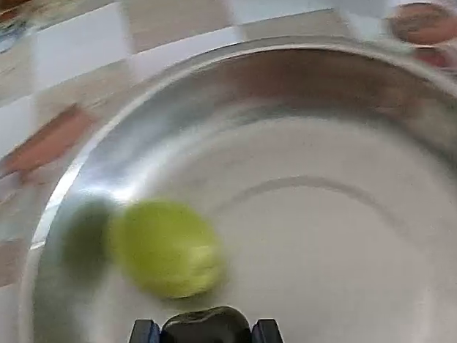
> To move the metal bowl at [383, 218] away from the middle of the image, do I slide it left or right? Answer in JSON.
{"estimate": "right"}
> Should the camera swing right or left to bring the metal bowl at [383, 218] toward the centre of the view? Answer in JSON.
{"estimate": "right"}
